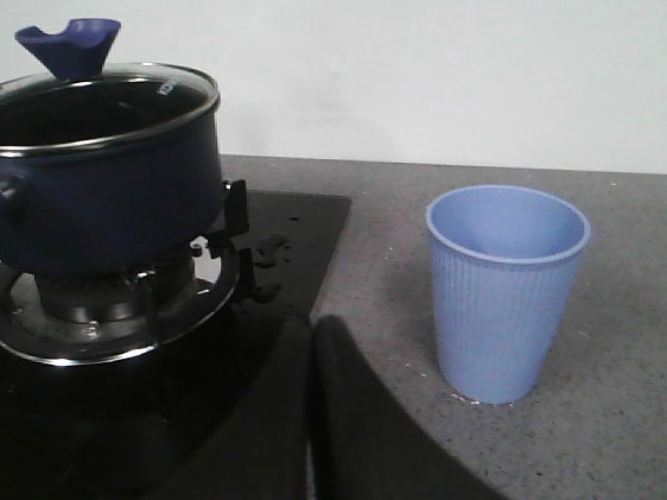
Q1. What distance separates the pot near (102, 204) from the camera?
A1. Seen from the camera, the pot near (102, 204) lies at a depth of 12.8 inches.

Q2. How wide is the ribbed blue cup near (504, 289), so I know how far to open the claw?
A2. The ribbed blue cup near (504, 289) is approximately 2.7 inches in width.

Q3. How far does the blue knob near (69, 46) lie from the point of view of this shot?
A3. The blue knob near (69, 46) has a depth from the camera of 13.4 inches.

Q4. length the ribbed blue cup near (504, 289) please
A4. In the real world, the longest dimension of the ribbed blue cup near (504, 289) is about 4.8 inches.

